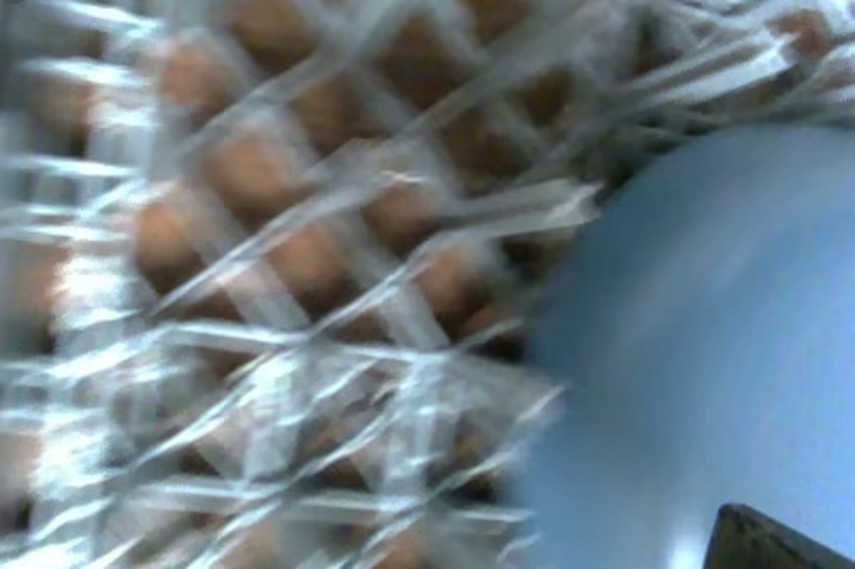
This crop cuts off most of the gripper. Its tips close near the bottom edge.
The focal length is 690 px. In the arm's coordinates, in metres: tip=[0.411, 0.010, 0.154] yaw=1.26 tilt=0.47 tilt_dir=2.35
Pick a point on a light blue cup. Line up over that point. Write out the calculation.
Light blue cup: at (789, 329)
Going straight down, the gripper lands at: (254, 407)
Gap right in the image ≈ 0.136 m
Gap up in the image ≈ 0.031 m
Image right, in the arm's axes = (cos(yaw), sin(yaw)) = (cos(1.26), sin(1.26)) = (0.306, 0.952)
Image up, in the arm's axes = (-sin(yaw), cos(yaw)) = (-0.952, 0.306)
Move = gap right × image right + gap up × image up = 0.136 × (0.306, 0.952) + 0.031 × (-0.952, 0.306) = (0.012, 0.139) m
New position = tip + move = (0.411, 0.010) + (0.012, 0.139) = (0.423, 0.149) m
Distance to move = √(0.012² + 0.139²) = 0.140 m
Already lined up (within 0.02 m)? 0.140 ≥ 0.02, so no
